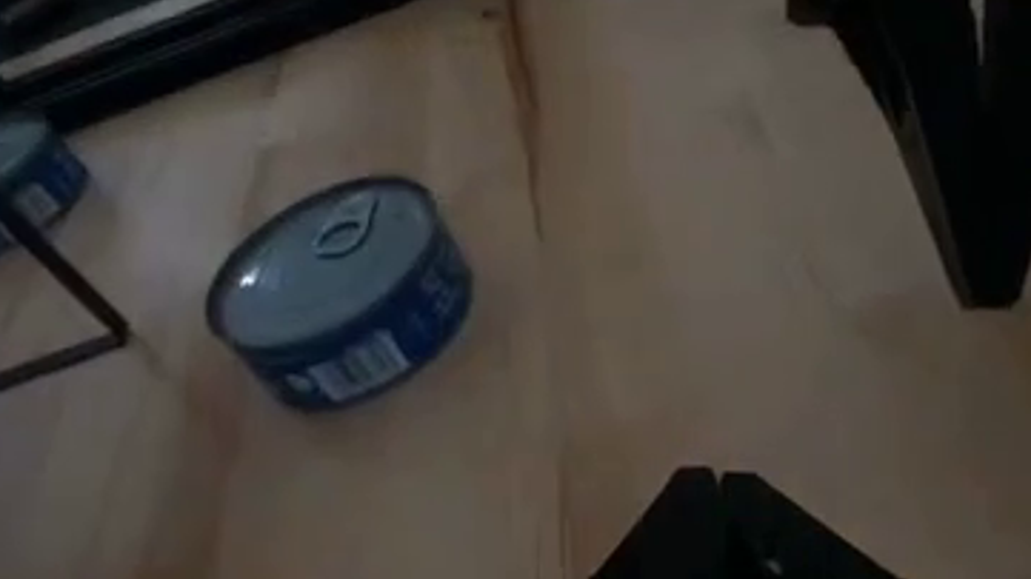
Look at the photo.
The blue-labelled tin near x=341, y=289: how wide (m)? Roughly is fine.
About 0.08 m.

